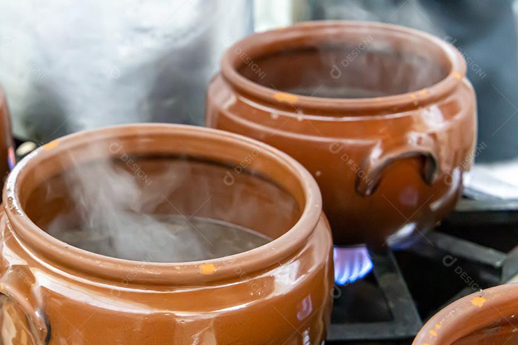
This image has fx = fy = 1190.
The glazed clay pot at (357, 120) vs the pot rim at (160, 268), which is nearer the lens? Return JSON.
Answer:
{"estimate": "pot rim"}
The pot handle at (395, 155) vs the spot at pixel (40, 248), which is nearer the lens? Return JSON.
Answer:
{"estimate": "spot at pixel (40, 248)"}
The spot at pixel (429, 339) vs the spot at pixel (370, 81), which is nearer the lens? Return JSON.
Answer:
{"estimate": "spot at pixel (429, 339)"}
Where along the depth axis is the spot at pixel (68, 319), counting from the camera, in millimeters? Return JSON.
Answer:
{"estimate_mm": 936}
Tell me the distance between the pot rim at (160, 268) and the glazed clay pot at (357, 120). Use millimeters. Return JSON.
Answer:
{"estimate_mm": 313}
